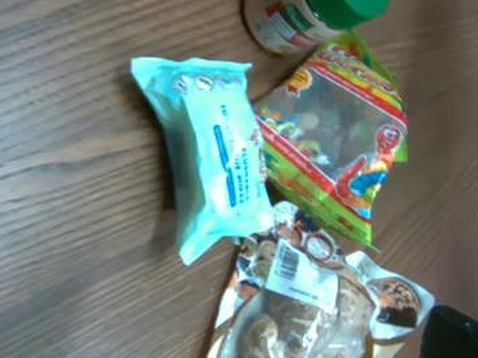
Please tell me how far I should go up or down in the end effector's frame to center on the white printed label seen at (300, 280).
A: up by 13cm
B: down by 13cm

B

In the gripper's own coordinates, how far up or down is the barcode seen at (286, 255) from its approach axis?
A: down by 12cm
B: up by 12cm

A

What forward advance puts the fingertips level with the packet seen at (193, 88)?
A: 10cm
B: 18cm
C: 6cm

B

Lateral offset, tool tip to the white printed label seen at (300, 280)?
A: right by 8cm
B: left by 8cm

A

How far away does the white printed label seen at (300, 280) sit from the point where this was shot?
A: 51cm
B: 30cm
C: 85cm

B

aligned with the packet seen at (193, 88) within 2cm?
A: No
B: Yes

B

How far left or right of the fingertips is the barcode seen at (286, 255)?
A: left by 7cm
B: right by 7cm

B

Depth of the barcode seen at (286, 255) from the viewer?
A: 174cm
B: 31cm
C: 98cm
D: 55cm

B

